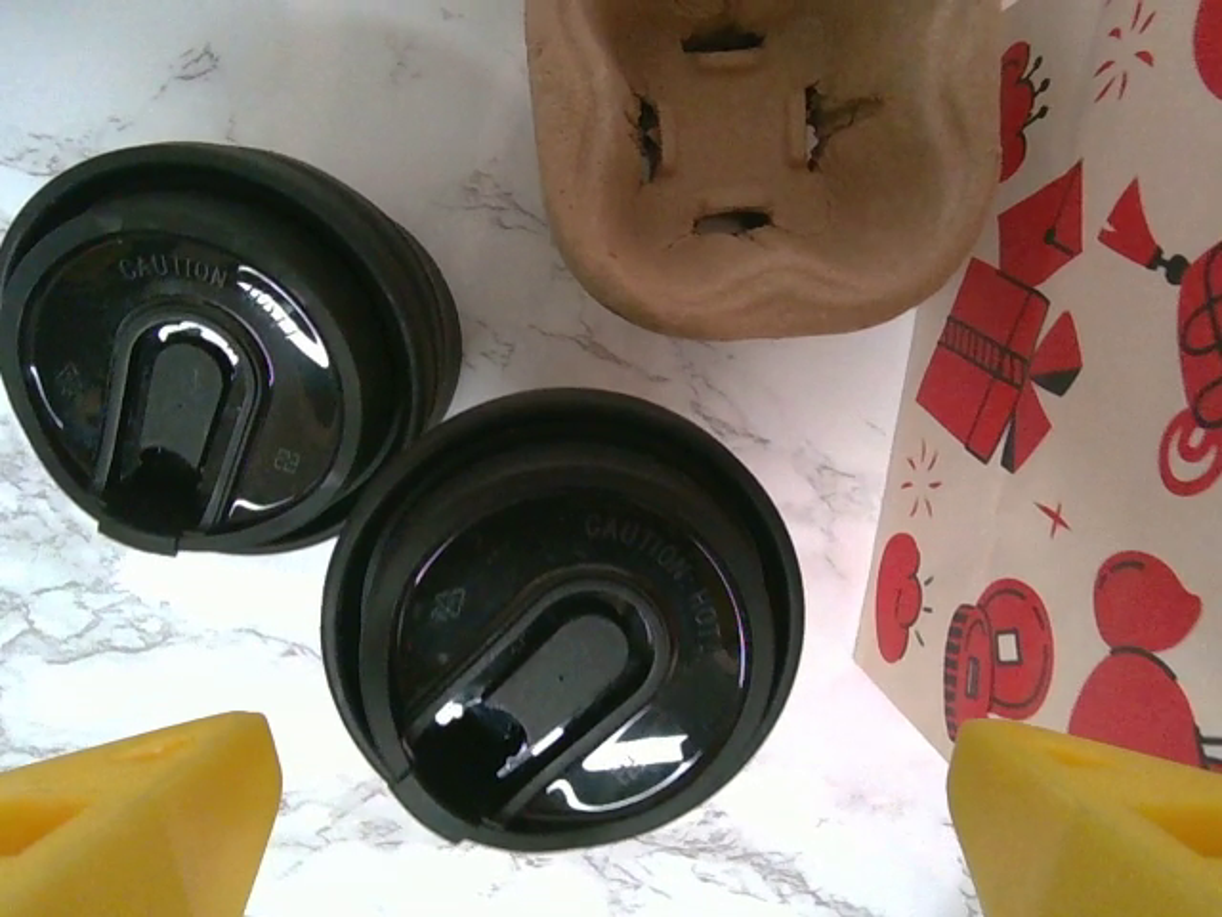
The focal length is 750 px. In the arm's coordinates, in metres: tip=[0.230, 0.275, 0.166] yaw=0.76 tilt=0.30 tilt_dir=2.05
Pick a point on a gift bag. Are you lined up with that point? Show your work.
Gift bag: at (1045, 587)
Spot straight below the gripper: (600, 652)
Error right in the picture: about 0.107 m
Error up in the picture: about -0.005 m, after correcting for the viewing angle (in raw pixels, the point is above the landing spot)
Picture right, in the arm's axes = (cos(yaw), sin(yaw)) = (cos(0.76), sin(0.76)) = (0.725, 0.689)
Picture up, in the arm's axes = (-sin(yaw), cos(yaw)) = (-0.689, 0.725)
Move = error right * picture right + error up * picture up = 0.107 * (0.725, 0.689) + (-0.005) * (-0.689, 0.725) = (0.081, 0.070) m
New position = tip + move = (0.230, 0.275) + (0.081, 0.070) = (0.311, 0.345) m
Length of the move = sqrt(0.081^2 + 0.070^2) = 0.107 m
Lined up (within 0.02 m)? 0.107 >= 0.02, so no
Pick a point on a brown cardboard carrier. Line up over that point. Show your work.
Brown cardboard carrier: at (766, 167)
Spot straight below the gripper: (600, 652)
Error right in the picture: about 0.051 m
Error up in the picture: about 0.100 m
Picture right, in the arm's axes = (cos(yaw), sin(yaw)) = (cos(0.76), sin(0.76)) = (0.725, 0.689)
Picture up, in the arm's axes = (-sin(yaw), cos(yaw)) = (-0.689, 0.725)
Move = error right * picture right + error up * picture up = 0.051 * (0.725, 0.689) + 0.100 * (-0.689, 0.725) = (-0.032, 0.108) m
New position = tip + move = (0.230, 0.275) + (-0.032, 0.108) = (0.198, 0.383) m
Length of the move = sqrt((-0.032)^2 + 0.108^2) = 0.113 m
Already lined up (within 0.02 m)? 0.113 >= 0.02, so no
